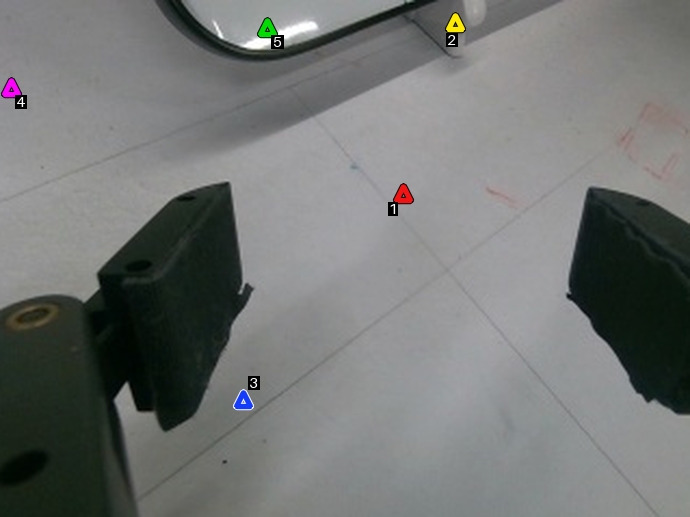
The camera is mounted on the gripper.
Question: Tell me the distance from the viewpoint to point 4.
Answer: around 162 mm

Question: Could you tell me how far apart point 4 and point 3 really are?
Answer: around 129 mm

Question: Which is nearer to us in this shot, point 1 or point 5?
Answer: point 5

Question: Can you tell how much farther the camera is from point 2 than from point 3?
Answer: around 63 mm

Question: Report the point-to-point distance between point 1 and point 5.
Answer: around 70 mm

